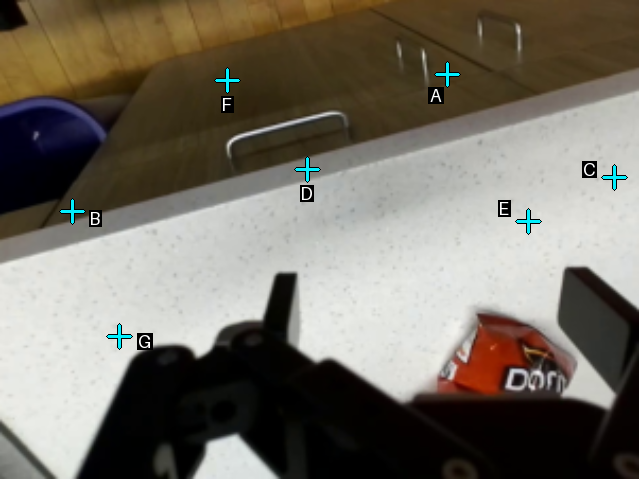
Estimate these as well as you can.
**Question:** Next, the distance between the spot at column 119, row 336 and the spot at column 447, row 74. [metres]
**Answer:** 0.410m

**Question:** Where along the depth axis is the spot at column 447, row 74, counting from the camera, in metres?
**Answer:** 0.519m

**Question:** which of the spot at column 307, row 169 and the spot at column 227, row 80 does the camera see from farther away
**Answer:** the spot at column 227, row 80

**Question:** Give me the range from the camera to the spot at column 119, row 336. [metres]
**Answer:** 0.344m

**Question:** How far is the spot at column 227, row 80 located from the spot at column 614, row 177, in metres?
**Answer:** 0.564m

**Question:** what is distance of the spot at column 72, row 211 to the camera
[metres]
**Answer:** 0.424m

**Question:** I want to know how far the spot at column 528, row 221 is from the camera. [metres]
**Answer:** 0.345m

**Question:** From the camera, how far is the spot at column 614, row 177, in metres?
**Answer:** 0.338m

